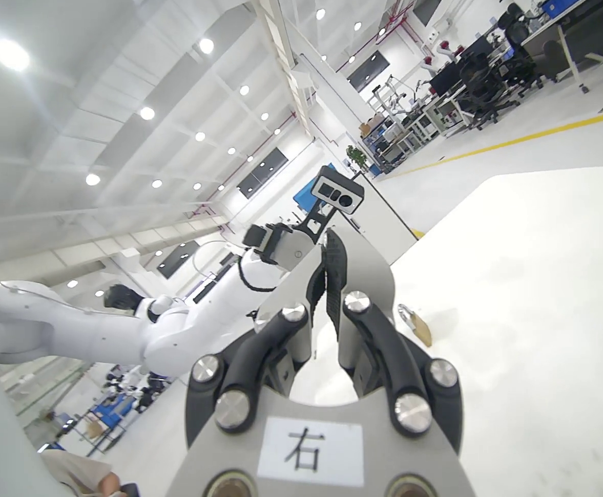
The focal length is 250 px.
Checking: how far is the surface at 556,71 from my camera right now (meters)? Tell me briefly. It's about 2.60 meters away.
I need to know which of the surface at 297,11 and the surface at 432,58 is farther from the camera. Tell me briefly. I'd go with the surface at 432,58.
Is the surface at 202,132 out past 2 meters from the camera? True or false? true
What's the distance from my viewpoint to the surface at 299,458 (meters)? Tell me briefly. Close to 0.05 meters.
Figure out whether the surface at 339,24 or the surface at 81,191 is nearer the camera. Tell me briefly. It looks like the surface at 81,191 is nearer.
